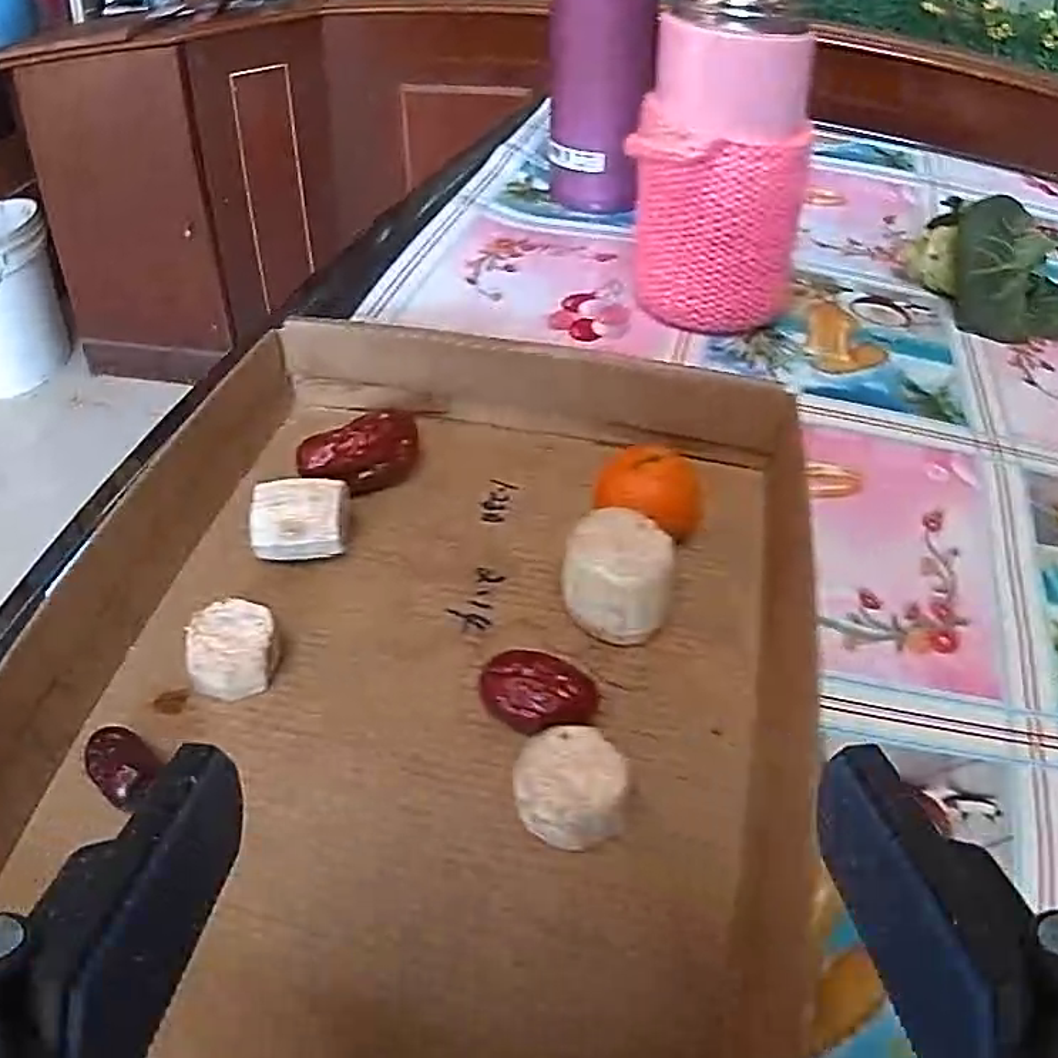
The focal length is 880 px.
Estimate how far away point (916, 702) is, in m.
0.251
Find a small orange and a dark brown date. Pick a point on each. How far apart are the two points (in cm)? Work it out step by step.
Small orange: pixel (650, 479), depth ≈ 28.1 cm
Dark brown date: pixel (531, 691), depth ≈ 23.0 cm
Offset across the image ≈ 7.0 cm
Depth offset = 28.1 - 23.0 = 5.1 cm
Straight-line distance = sqrt(offset across the image^2 + depth offset^2) = sqrt(7.0^2 + 5.1^2) = 8.7 cm
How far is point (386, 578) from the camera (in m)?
0.281
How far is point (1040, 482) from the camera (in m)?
0.327
